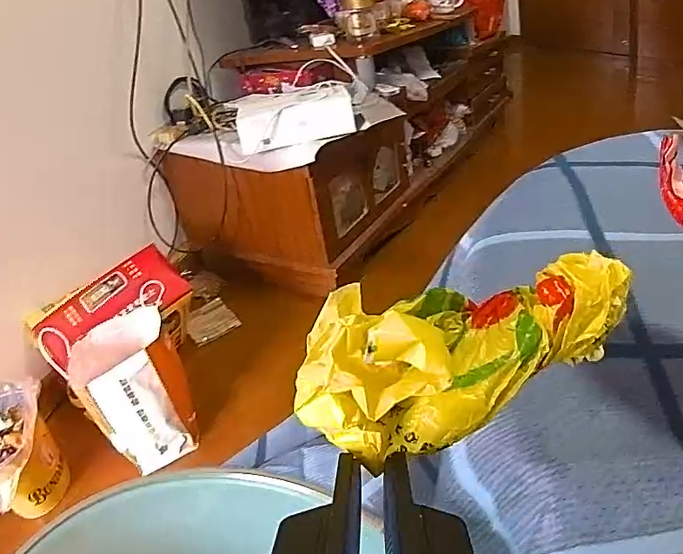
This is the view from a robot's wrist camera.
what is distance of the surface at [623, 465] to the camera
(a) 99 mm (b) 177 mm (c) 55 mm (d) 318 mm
(b) 177 mm

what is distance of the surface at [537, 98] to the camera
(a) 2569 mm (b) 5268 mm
(a) 2569 mm

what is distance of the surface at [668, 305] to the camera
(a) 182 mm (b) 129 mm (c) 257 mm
(c) 257 mm

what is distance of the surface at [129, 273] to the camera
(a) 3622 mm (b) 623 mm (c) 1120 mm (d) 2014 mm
(c) 1120 mm

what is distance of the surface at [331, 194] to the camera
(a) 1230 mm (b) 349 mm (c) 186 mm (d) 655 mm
(a) 1230 mm

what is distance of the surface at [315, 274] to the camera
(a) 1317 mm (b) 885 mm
(a) 1317 mm

